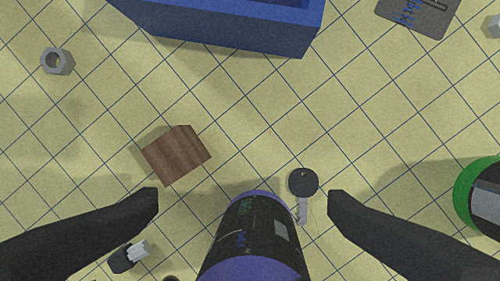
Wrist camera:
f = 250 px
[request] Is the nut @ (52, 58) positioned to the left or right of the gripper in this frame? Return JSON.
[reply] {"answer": "left"}
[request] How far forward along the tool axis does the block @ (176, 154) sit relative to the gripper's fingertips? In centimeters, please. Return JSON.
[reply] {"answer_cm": 2.5}
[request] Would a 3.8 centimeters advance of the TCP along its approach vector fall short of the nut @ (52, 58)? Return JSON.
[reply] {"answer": true}
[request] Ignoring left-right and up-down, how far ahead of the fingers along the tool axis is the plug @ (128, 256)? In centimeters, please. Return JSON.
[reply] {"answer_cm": 4.2}
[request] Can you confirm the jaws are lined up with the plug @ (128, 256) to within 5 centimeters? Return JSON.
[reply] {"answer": false}
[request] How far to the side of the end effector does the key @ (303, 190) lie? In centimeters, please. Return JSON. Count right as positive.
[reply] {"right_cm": 4.6}
